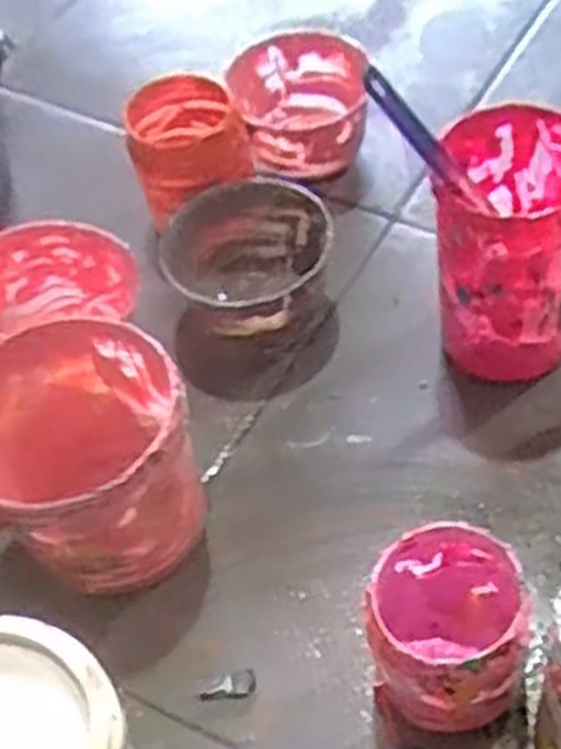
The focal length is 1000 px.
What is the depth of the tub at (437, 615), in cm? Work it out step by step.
Opposite edges: (447, 522), (447, 734)
Physical span: about 11.4 cm
Span in pixels = 734 - 522 = 212 px
Distance = focal length * physical span / span in pixels = 1000 * 11.4 / 212 = 53.8 cm
